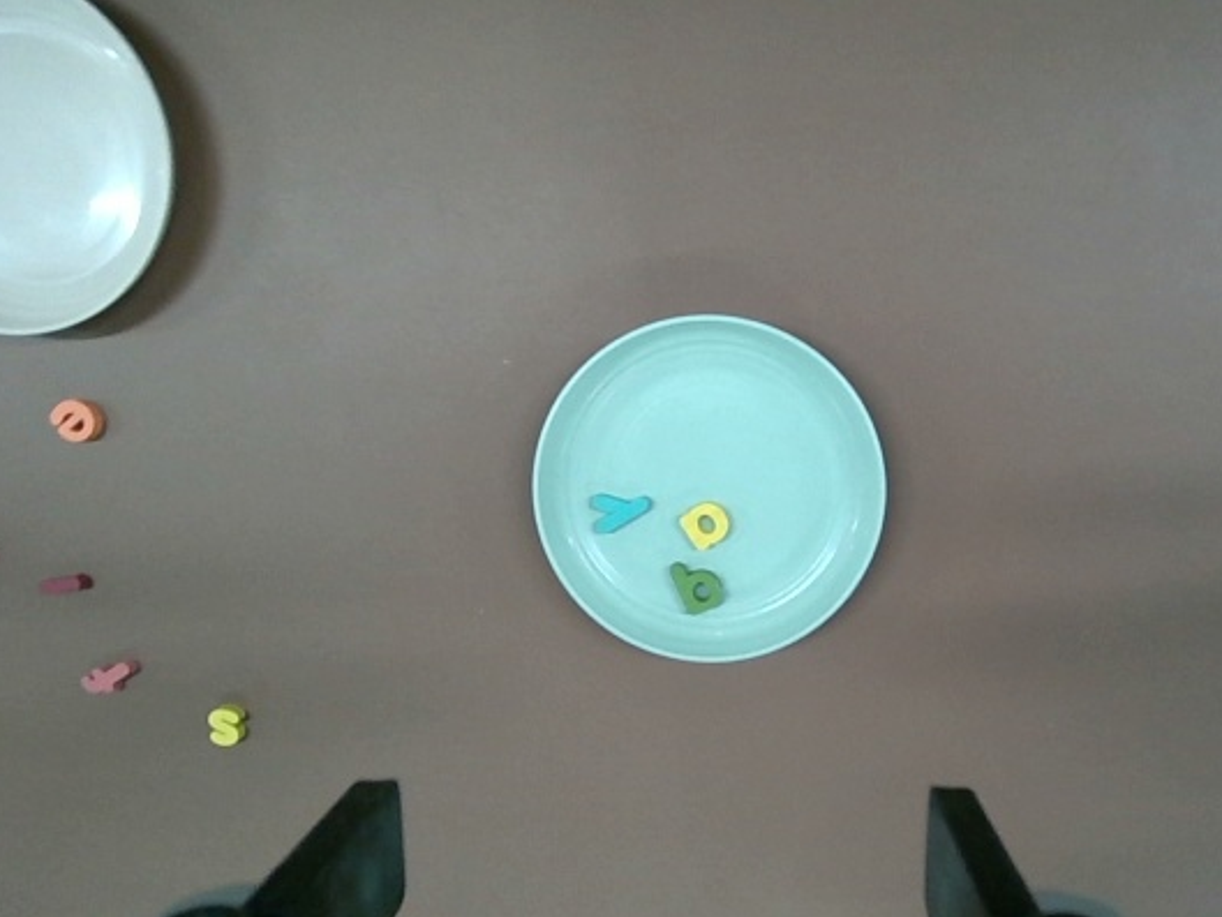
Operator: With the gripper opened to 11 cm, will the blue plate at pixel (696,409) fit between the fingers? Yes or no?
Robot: no
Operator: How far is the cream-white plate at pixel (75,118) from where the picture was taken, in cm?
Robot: 51.0 cm
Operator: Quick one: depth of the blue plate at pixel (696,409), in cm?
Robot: 51.4 cm
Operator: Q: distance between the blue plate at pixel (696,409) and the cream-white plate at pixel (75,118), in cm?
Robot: 39.5 cm
